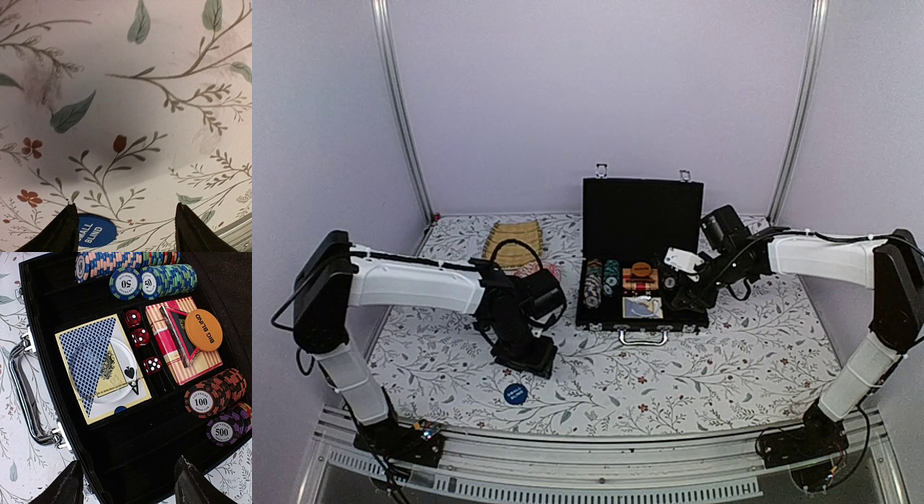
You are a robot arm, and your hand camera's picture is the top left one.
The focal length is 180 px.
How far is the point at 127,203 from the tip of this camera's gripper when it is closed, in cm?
3.1

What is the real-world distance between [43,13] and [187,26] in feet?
0.249

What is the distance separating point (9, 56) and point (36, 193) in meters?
0.094

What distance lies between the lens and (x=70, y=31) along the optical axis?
7.8 centimetres

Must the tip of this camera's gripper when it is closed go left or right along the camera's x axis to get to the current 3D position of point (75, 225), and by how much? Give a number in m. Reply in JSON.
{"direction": "left", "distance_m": 0.030}

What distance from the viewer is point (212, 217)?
0.149m

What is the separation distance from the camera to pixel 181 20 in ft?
0.265

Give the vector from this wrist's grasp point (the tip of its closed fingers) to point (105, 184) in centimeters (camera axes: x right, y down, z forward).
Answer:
(-1.4, -1.1, 2.1)

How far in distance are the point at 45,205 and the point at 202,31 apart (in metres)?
0.159

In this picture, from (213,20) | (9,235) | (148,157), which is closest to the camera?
(213,20)

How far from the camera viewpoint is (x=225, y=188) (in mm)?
134

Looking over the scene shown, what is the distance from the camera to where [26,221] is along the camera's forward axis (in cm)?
12.5

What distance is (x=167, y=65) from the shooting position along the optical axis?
90mm

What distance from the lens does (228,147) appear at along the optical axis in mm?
116

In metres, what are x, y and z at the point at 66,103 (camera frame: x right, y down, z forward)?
(-0.032, -0.012, 0.092)

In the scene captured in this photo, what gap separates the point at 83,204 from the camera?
4.76 inches

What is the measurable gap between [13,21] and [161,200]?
6.00 inches

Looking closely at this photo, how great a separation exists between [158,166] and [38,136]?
7.7 cm

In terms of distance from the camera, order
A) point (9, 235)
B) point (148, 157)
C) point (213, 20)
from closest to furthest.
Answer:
point (213, 20)
point (148, 157)
point (9, 235)

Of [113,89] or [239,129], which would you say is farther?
[239,129]

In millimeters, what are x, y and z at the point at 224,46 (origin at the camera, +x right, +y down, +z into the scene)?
(58, -47, 88)

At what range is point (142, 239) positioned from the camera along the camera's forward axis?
0.148m

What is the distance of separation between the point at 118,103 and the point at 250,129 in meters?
0.102

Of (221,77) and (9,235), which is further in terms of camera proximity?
(9,235)

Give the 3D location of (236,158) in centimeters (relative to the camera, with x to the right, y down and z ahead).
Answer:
(8.8, 2.6, 12.2)

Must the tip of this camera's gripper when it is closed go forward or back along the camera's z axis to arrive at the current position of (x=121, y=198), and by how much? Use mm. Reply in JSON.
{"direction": "forward", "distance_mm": 28}
